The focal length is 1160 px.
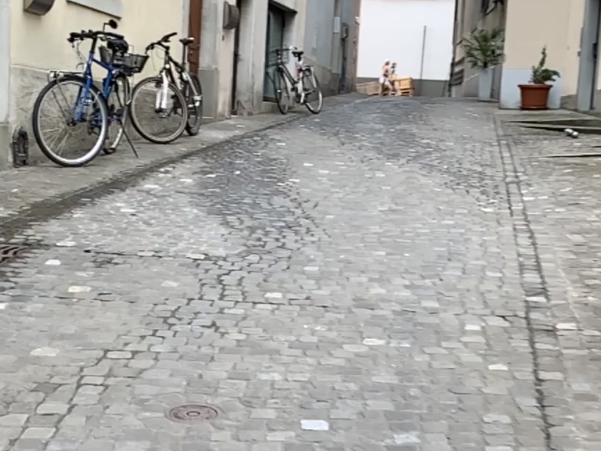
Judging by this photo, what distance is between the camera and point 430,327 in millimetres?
4924

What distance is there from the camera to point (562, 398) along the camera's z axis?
406 centimetres

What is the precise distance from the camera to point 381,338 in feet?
15.5

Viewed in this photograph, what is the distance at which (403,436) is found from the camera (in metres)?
3.65

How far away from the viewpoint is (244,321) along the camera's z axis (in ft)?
16.1

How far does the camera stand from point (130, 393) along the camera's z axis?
4.00 meters

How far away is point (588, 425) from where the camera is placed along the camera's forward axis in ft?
12.5
